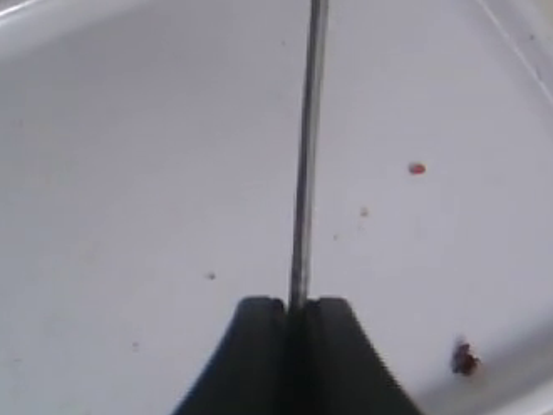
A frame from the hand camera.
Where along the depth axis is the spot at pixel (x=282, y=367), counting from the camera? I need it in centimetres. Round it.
~10cm
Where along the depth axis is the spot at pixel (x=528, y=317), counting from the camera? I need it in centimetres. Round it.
~24cm
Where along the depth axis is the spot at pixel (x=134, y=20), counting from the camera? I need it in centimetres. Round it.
~28cm
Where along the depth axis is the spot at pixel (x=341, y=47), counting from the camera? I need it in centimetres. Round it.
~27cm
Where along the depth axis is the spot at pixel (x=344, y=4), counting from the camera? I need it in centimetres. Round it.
~28cm
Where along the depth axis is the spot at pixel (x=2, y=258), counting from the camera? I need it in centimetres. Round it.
~25cm
